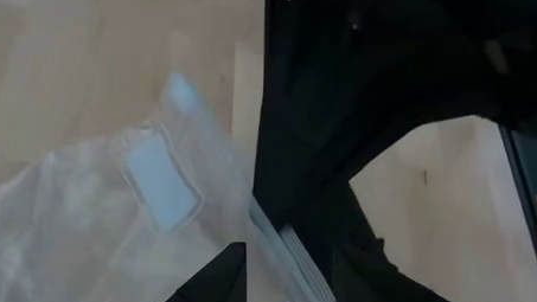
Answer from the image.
Where's the plastic bag at (72, 250) relative to the claw, left or right?
Left
find the forward offset of the plastic bag at (72, 250) from the fingertips along the gripper's pointing direction
Measure in mm.
70 mm
